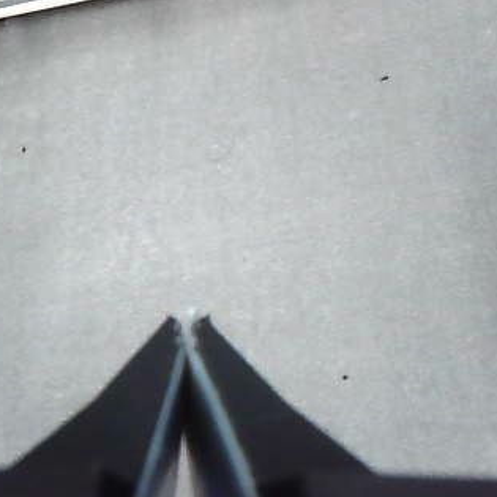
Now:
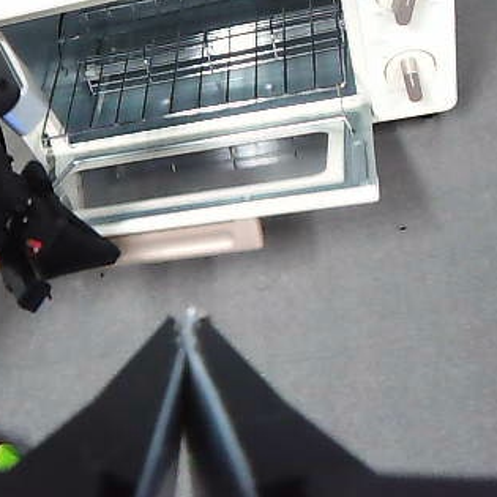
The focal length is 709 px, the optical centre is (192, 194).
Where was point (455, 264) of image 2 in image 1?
[448, 120]
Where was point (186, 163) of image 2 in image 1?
[121, 6]
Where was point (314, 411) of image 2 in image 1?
[277, 304]
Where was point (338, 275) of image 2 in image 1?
[305, 139]
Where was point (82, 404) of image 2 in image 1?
[6, 305]
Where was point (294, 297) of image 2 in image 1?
[252, 169]
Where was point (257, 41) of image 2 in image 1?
out of view
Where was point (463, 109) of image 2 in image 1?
out of view
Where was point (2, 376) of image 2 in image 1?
out of view
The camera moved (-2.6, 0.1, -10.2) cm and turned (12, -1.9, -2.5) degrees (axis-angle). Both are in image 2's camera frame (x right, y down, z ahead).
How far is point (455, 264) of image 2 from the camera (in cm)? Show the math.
Same point in image 1: (448, 120)
Lens distortion: small
With the camera's turn undone = (448, 120) rotated by (-12, 1.9, 2.5) degrees = (475, 281)
Disparity in x = 475 - 455 = 20 px
Pixels from centre = 475 - 192 = 283 px
Depth = (focal length · move right - pixels from centre · move ahead) / disparity = (709 · (-2.6) - 283 · (-10.2)) / 20 = (-1843.4 - (-2886.6)) / 20 = 1043.2 / 20 = 52.2 cm
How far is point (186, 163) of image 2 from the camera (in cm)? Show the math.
Same point in image 1: (121, 6)
Lens distortion: small
With the camera's turn undone = (121, 6) rotated by (-12, 1.9, 2.5) degrees = (151, 157)
Disparity in x = 151 - 186 = -35 px
Pixels from centre = 151 - 192 = -41 px
Depth = (focal length · move right - pixels from centre · move ahead) / disparity = (709 · (-2.6) - (-41) · (-10.2)) / (-35) = (-1843.4 - 418.2) / (-35) = -2261.6 / (-35) = 64.6 cm
